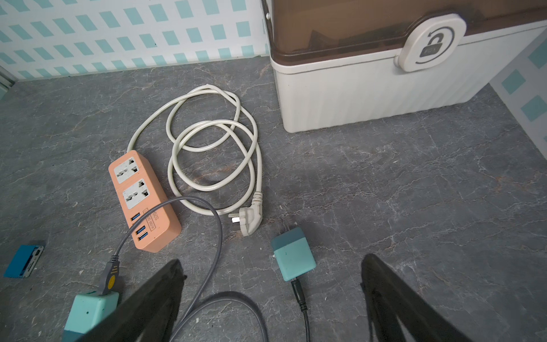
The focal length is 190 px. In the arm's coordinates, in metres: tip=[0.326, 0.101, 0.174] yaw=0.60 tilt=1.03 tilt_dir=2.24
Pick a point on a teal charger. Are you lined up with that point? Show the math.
Teal charger: pixel (295, 259)
Where the gripper would land if lowered straight down: (286, 287)
Offset right in the image ≈ 0.013 m
Offset up in the image ≈ 0.025 m
Image right, in the arm's axes = (cos(yaw), sin(yaw)) = (cos(0.60), sin(0.60)) = (0.825, 0.565)
Image up, in the arm's axes = (-sin(yaw), cos(yaw)) = (-0.565, 0.825)
Move = offset right × image right + offset up × image up = 0.013 × (0.825, 0.565) + 0.025 × (-0.565, 0.825) = (-0.003, 0.028) m
Target = tip + move = (0.326, 0.101) + (-0.003, 0.028) = (0.323, 0.129) m
Distance to move = √((-0.003)² + 0.028²) = 0.028 m
Lined up (within 0.02 m)? 0.028 ≥ 0.02, so no
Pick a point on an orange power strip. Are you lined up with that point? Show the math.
Orange power strip: pixel (139, 190)
Where the gripper would land if lowered straight down: (286, 287)
Offset right in the image ≈ -0.214 m
Offset up in the image ≈ 0.115 m
Image right, in the arm's axes = (cos(yaw), sin(yaw)) = (cos(0.60), sin(0.60)) = (0.825, 0.565)
Image up, in the arm's axes = (-sin(yaw), cos(yaw)) = (-0.565, 0.825)
Move = offset right × image right + offset up × image up = -0.214 × (0.825, 0.565) + 0.115 × (-0.565, 0.825) = (-0.242, -0.026) m
Target = tip + move = (0.326, 0.101) + (-0.242, -0.026) = (0.084, 0.075) m
Distance to move = √((-0.242)² + (-0.026)²) = 0.243 m
Lined up (within 0.02 m)? 0.243 ≥ 0.02, so no
